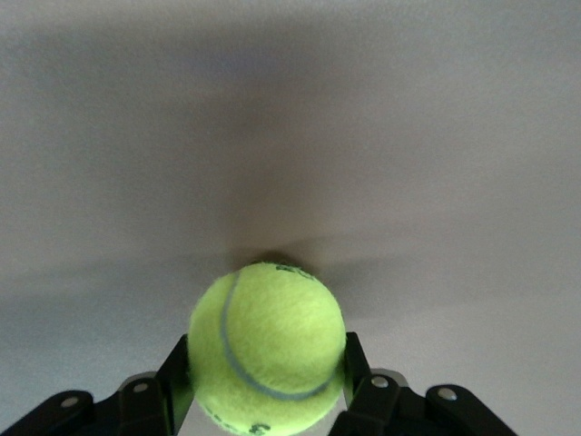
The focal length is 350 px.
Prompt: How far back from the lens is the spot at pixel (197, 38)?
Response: 11.2 cm

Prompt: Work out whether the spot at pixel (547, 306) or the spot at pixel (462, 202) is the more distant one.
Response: the spot at pixel (547, 306)

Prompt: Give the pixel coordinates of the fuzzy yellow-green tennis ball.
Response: (267, 345)

